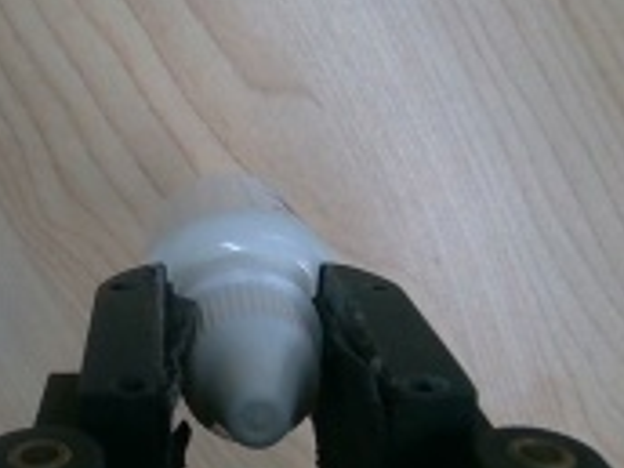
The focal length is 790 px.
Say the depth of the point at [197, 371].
It's roughly 9.6 cm from the lens.

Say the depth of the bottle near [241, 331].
It's roughly 9.5 cm from the lens.

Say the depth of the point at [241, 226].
It's roughly 12.1 cm from the lens.

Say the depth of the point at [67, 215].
It's roughly 19.8 cm from the lens.

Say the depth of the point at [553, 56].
It's roughly 21.1 cm from the lens.

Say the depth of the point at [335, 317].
It's roughly 10.1 cm from the lens.

